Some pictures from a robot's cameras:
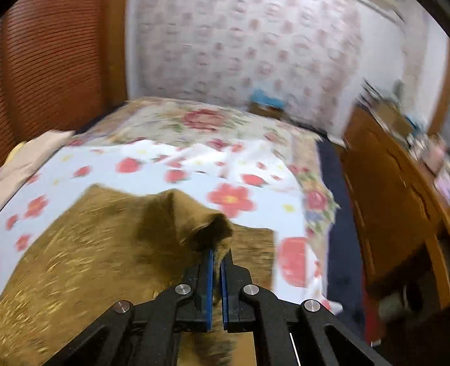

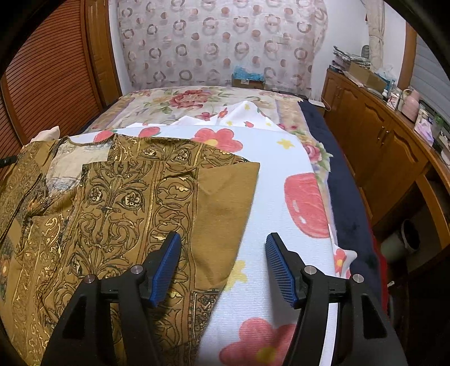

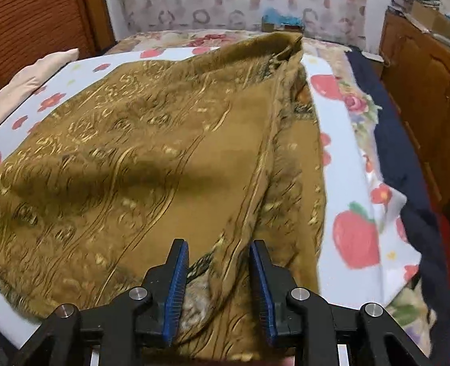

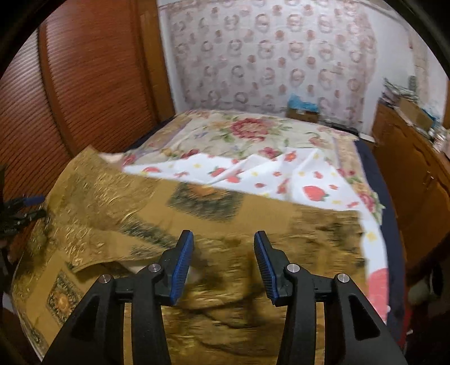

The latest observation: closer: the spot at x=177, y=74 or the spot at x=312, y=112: The spot at x=312, y=112.
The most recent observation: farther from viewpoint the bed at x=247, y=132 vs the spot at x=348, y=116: The spot at x=348, y=116.
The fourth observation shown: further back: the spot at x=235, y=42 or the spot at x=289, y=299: The spot at x=235, y=42.
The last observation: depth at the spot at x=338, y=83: 118.8 centimeters.
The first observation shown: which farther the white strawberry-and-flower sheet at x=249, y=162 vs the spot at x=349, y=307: The white strawberry-and-flower sheet at x=249, y=162.
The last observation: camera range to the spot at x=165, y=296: 6.2 centimeters.
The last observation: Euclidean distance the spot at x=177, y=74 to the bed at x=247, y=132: 133.2 centimeters.
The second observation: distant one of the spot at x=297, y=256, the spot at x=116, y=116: The spot at x=116, y=116.
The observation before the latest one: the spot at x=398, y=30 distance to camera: 119.1 centimeters.
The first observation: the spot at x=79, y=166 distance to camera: 30.3 centimeters.
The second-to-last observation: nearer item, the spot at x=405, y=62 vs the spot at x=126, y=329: The spot at x=126, y=329.
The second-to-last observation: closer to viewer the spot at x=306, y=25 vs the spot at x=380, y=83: The spot at x=380, y=83.
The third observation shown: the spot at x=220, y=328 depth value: 9.5 centimeters.
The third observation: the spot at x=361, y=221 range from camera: 14.3 centimeters.
